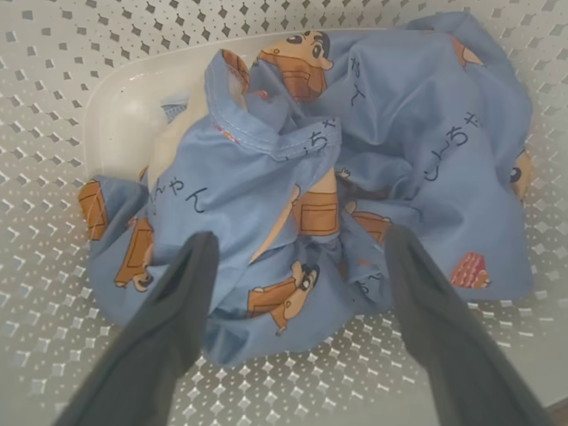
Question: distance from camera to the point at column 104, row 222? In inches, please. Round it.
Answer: 9 in from the camera.

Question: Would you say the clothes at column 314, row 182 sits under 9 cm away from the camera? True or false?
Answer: false

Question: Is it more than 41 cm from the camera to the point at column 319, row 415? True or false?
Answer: false

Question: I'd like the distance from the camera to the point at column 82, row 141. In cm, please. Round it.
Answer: Roughly 23 cm.

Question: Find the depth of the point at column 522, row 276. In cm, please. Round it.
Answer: The depth is 19 cm.

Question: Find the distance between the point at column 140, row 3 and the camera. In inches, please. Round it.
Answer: Around 8 in.

